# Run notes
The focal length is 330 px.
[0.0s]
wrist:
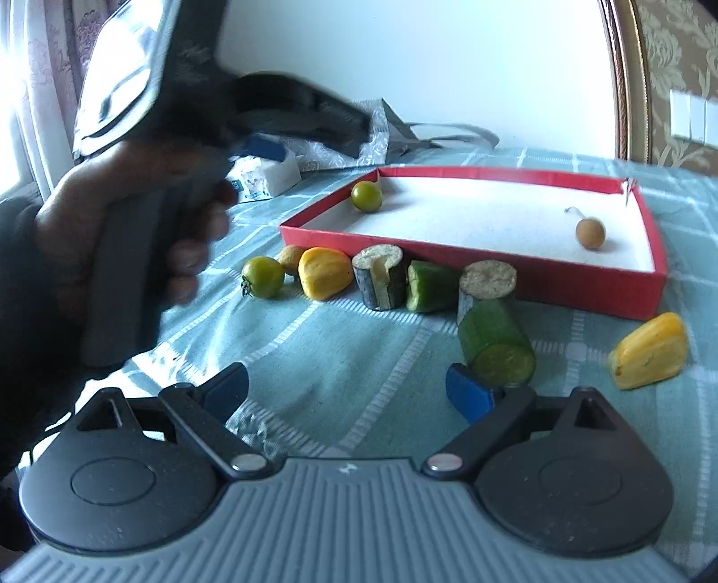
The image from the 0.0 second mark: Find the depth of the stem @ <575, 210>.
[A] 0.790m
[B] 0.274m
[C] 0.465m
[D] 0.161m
B
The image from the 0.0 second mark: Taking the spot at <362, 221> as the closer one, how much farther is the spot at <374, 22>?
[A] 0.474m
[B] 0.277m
B
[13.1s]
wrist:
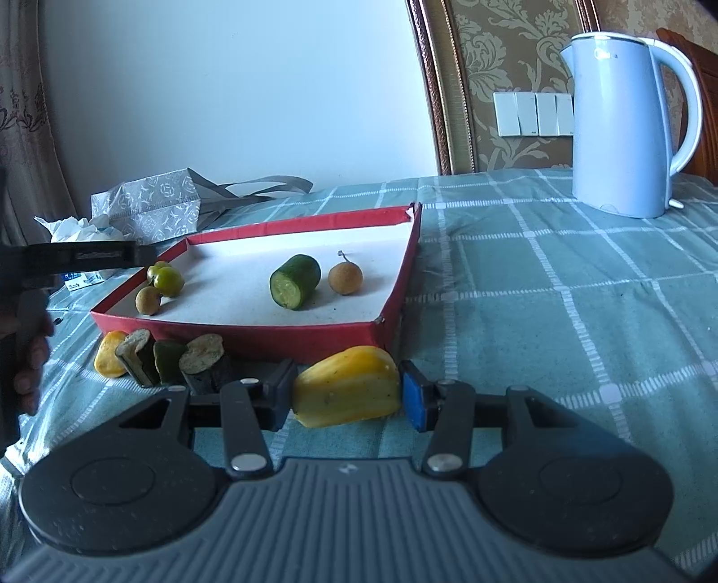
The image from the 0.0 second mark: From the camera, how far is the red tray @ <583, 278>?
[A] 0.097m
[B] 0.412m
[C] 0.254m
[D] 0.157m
D
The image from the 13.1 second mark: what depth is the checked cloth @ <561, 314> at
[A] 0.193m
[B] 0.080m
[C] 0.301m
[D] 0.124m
A
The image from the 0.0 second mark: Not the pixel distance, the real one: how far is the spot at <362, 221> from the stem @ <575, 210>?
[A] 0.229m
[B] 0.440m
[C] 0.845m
A
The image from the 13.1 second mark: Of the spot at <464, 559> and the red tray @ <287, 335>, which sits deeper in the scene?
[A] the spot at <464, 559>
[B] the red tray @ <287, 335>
B
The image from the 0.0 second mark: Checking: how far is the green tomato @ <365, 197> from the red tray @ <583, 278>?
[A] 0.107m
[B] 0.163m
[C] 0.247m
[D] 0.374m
C
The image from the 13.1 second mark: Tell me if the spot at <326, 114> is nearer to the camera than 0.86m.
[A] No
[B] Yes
B
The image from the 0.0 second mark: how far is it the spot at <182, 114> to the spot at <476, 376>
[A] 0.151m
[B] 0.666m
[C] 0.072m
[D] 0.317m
A
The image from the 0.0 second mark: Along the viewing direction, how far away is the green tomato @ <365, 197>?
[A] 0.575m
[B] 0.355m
B
